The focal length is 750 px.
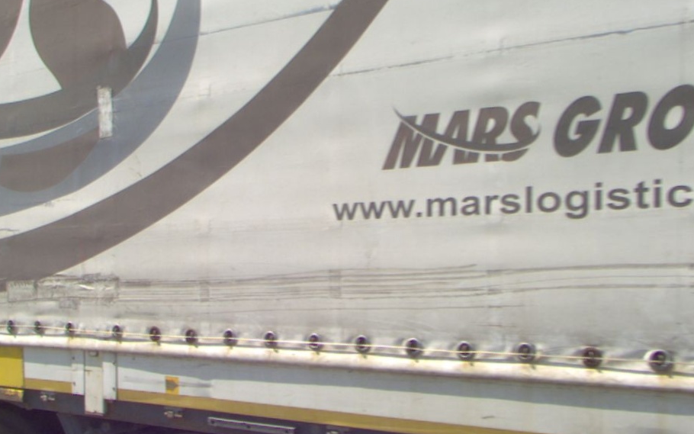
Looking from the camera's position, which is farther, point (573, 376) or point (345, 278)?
point (345, 278)

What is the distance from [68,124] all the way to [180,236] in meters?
0.86

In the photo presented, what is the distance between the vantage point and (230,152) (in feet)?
10.2

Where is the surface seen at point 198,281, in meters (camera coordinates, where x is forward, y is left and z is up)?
(3.12, 0.63, -0.26)

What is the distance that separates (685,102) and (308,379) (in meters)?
1.54

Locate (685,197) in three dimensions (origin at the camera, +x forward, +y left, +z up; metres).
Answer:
(2.38, -0.99, 0.05)

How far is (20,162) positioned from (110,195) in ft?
2.11

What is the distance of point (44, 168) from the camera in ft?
11.7

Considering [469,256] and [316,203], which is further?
[316,203]

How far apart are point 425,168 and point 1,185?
7.32 ft

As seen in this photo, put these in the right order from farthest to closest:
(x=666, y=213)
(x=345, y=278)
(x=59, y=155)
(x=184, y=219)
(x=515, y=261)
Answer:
1. (x=59, y=155)
2. (x=184, y=219)
3. (x=345, y=278)
4. (x=515, y=261)
5. (x=666, y=213)

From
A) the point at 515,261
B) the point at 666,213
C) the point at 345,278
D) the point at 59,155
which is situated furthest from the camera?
the point at 59,155

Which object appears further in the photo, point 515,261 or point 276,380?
point 276,380

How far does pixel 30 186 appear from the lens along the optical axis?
11.8 feet

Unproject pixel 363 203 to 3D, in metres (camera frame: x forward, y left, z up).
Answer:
(2.84, -0.05, 0.05)

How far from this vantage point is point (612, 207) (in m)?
2.47

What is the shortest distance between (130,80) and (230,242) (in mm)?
882

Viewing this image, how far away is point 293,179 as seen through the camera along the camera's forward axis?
2973 mm

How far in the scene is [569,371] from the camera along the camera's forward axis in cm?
249

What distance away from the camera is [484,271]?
8.64 feet

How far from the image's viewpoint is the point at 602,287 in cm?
249

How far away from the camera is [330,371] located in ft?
9.25

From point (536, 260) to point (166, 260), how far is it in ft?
5.06
